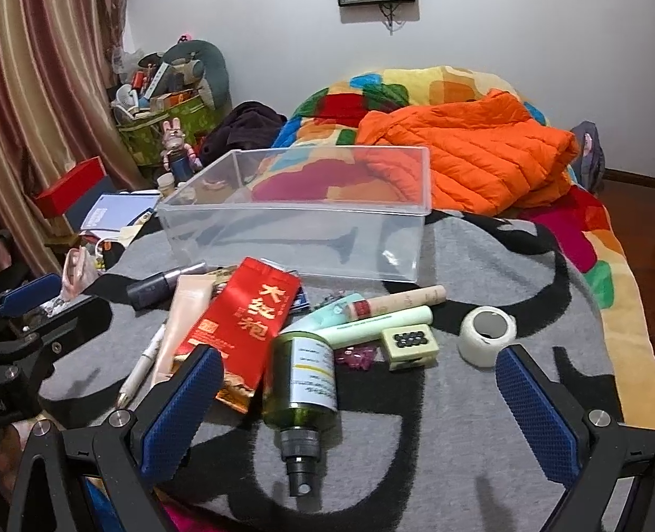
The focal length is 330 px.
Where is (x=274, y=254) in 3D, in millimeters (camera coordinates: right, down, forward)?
(-48, -10, 294)

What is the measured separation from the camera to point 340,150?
370mm

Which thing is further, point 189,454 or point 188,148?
point 188,148

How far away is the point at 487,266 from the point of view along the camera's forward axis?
0.27m

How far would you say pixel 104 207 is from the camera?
2.820 ft

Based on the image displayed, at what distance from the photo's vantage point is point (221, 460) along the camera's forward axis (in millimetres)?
164

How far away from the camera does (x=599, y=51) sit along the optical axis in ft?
3.25

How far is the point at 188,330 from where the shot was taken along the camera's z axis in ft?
0.70

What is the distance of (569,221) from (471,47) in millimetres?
1351

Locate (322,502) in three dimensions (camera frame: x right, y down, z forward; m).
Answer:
(-0.006, 0.125, 0.140)

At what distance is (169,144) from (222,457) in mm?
1280

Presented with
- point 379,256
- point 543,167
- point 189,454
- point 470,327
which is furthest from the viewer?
point 543,167

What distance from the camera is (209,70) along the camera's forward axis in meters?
1.59

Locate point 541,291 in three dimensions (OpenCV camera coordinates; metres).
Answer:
(0.184, 0.023, 0.237)

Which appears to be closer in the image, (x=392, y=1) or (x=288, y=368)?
(x=288, y=368)

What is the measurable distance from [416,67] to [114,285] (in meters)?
1.73

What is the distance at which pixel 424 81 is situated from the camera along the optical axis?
0.82m

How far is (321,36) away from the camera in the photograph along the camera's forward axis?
4.802 feet

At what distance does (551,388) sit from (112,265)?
33.46 inches

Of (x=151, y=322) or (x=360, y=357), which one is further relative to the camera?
(x=151, y=322)

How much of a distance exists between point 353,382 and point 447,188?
1.370ft

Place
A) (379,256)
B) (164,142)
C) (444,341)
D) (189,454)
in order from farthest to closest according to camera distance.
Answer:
1. (164,142)
2. (379,256)
3. (444,341)
4. (189,454)

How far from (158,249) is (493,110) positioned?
696mm
